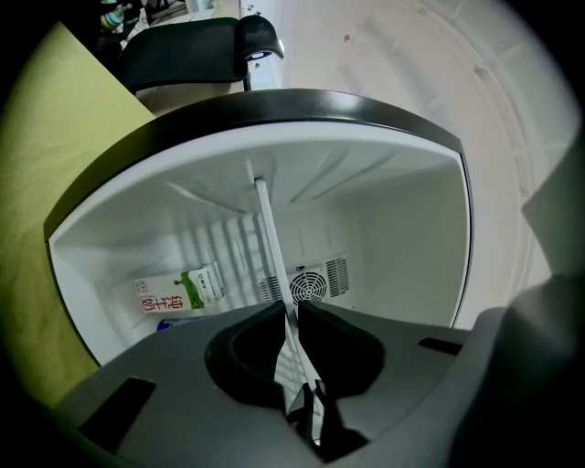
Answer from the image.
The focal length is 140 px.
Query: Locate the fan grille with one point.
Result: 309,289
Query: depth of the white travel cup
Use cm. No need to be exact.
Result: Can't see any white travel cup.
